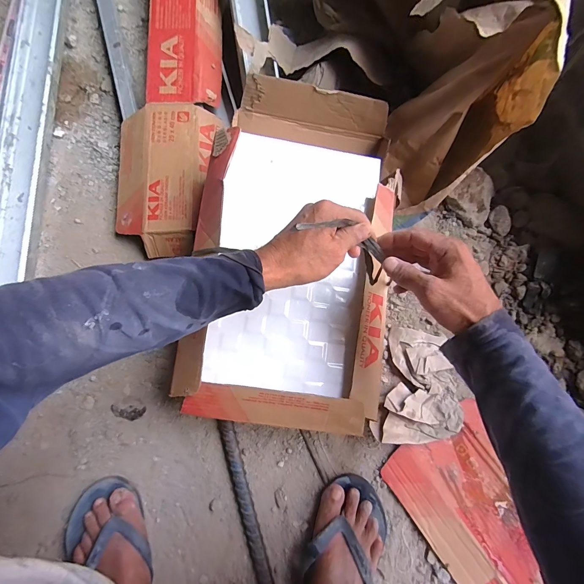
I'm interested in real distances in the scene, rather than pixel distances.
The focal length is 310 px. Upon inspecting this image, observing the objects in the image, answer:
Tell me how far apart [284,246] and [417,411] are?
366 mm

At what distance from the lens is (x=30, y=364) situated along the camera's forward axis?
0.214m

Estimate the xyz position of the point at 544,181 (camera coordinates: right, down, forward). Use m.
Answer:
(0.482, -0.210, 0.597)

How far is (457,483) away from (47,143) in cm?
96.3

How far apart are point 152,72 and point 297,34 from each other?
0.343m

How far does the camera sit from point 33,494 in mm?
502

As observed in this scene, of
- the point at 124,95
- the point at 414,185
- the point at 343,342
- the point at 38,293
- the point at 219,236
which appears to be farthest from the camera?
the point at 124,95

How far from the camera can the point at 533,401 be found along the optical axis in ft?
0.858

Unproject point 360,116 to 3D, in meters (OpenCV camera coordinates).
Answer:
(0.117, -0.300, 0.535)

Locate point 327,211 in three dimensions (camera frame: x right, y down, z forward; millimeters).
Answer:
(35, -80, 311)

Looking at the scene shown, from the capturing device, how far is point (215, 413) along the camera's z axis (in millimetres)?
421

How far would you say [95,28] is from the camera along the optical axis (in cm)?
72.3

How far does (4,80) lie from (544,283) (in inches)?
43.07

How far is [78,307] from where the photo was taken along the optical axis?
22.1 centimetres

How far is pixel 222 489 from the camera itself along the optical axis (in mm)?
501

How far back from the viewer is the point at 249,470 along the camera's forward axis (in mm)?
508

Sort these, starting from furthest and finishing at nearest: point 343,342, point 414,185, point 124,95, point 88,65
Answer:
point 88,65
point 124,95
point 414,185
point 343,342

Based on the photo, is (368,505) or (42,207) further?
(42,207)

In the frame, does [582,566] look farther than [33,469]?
No

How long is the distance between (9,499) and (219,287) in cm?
56.6

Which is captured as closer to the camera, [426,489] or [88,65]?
[426,489]

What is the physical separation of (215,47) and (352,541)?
0.915m

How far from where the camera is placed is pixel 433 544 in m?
0.483
